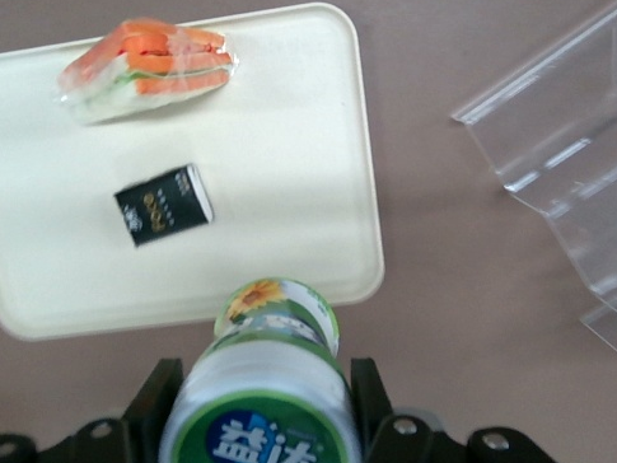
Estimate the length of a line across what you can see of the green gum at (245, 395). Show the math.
Physical size ≈ 4.5 cm
Opposite edges: (178, 395), (349, 395)
Size in the image = 349 − 178 = 171 px
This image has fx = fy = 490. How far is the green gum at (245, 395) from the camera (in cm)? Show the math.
Depth = focal length × physical size / size in the image = 490 × 4.5 / 171 = 12.9 cm
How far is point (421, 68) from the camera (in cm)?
42.3
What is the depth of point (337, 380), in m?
0.136
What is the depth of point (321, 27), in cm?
41.7
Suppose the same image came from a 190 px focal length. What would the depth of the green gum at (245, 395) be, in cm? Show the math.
Depth = focal length × physical size / size in the image = 190 × 4.5 / 171 = 5.0 cm
